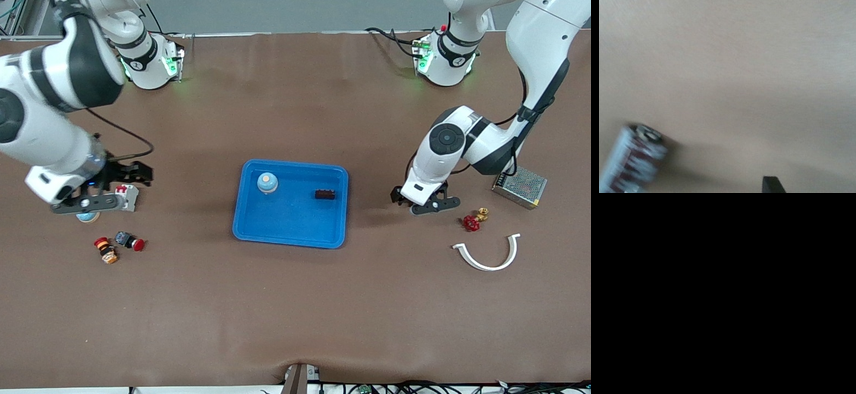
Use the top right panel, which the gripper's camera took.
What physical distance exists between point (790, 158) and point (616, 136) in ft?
0.396

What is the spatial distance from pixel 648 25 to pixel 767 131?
4.18 inches

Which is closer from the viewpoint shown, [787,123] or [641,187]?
[641,187]

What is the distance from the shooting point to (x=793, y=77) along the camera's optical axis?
19.7cm

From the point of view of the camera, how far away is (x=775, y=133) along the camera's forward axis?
0.202 metres

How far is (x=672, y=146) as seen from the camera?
202 millimetres

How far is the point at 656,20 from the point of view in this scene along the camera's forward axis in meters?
0.189

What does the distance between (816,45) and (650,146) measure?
0.122m

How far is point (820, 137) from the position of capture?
0.667 ft

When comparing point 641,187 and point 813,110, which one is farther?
point 813,110

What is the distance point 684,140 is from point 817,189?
9.5cm

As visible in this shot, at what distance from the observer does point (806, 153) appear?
0.205 metres

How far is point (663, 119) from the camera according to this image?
199 mm

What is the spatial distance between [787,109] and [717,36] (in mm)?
66

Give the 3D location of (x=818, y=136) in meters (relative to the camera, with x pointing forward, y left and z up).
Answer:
(0.203, -0.059, -0.026)

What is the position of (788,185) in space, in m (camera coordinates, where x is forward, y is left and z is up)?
(0.208, -0.040, -0.060)

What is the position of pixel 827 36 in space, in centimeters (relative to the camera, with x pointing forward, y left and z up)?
(19.3, -6.3, 3.9)

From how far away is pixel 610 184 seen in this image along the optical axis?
176 mm

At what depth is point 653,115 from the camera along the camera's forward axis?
0.652 ft

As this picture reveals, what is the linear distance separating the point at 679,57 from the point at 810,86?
0.286 ft
